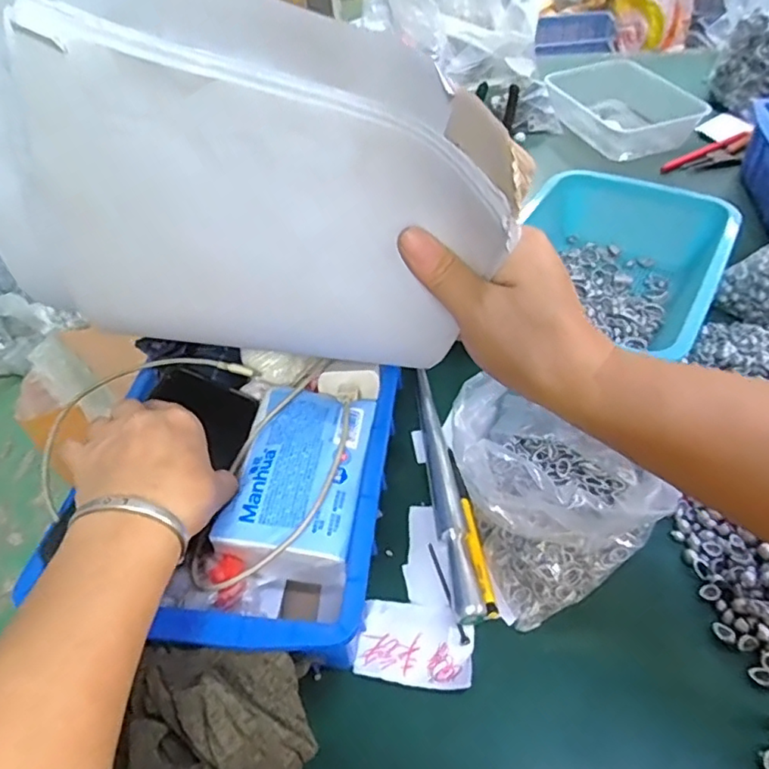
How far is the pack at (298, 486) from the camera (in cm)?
38.3
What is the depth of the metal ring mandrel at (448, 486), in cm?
45.5
